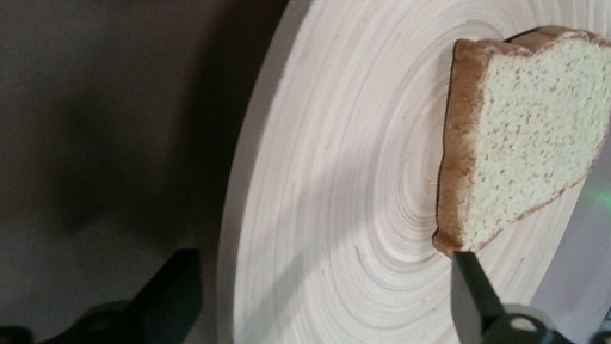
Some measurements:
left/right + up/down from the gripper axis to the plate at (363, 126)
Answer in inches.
Move 0.5 inches to the right and 2.1 inches up.
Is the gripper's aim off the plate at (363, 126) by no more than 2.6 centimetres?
no
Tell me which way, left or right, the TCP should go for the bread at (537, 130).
Hmm, right.
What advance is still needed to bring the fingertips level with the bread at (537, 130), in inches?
3.6 inches in the pointing direction.
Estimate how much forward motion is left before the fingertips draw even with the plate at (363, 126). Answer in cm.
1.3 centimetres more.
